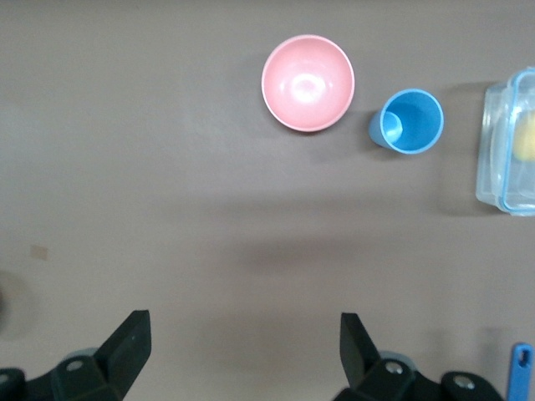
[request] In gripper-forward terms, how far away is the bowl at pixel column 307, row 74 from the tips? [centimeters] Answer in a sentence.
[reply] Moving straight along its axis, the tool tip reaches the level of the bowl at pixel column 307, row 74 after 36.5 centimeters.
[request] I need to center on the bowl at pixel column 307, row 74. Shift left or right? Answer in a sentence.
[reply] Aligning the TCP with the bowl at pixel column 307, row 74 requires a shift to the right.
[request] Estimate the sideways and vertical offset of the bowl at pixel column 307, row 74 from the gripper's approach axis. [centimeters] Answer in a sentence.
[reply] The in-plane displacement from the gripper axis to the bowl at pixel column 307, row 74 amounts to 7.3 centimeters to the right and 21.7 centimeters up.
